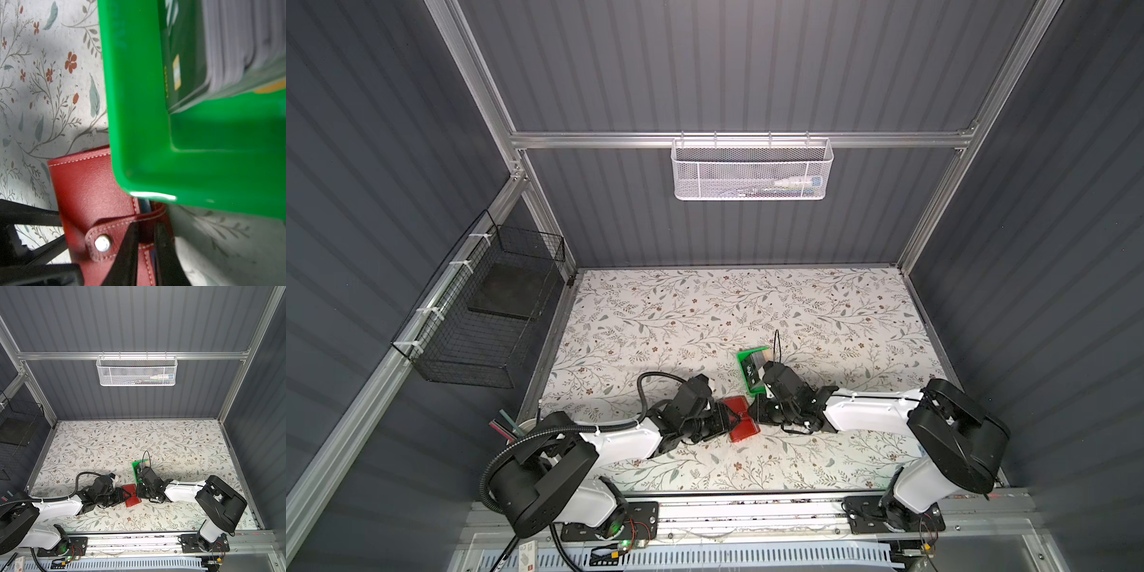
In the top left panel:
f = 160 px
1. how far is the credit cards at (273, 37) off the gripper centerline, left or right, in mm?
right by 26 millimeters
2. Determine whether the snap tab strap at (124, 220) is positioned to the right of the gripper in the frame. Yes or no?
no
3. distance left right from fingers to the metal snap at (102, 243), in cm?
left by 2.6 centimeters
